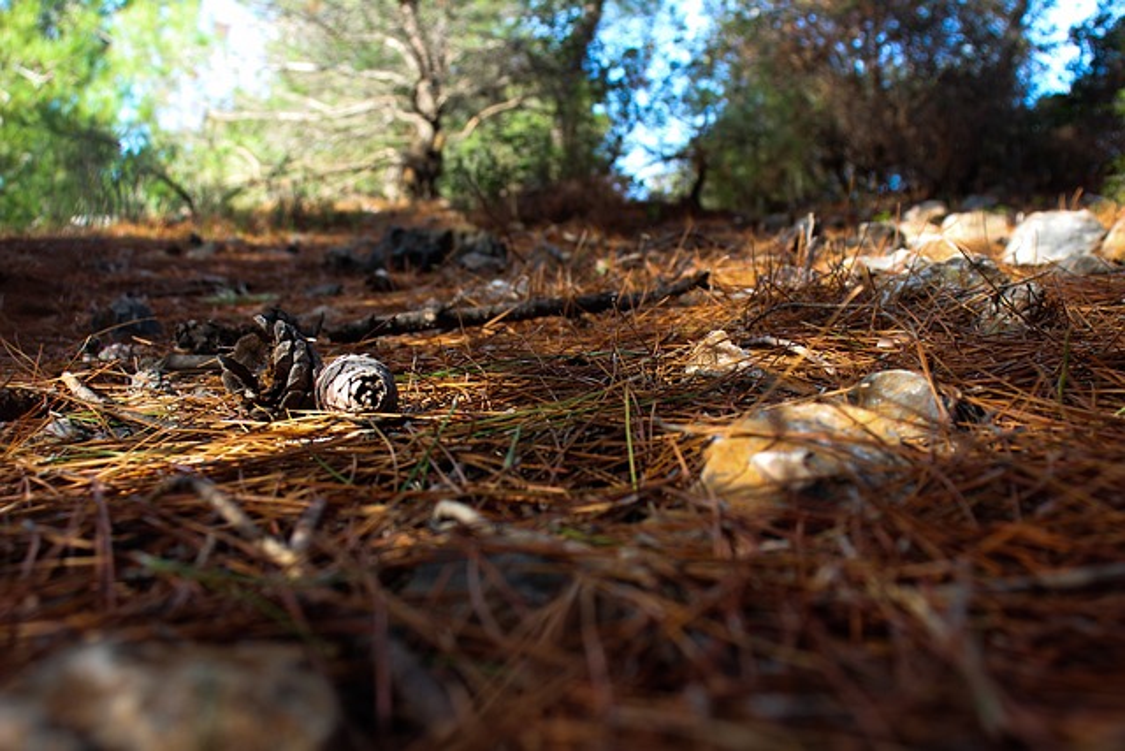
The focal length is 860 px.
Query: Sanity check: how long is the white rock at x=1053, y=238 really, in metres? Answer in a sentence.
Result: The estimated length of the white rock at x=1053, y=238 is 0.20 m.
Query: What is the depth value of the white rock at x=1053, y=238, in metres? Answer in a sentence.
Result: From the viewpoint of this photo, the white rock at x=1053, y=238 is 1.71 m away.
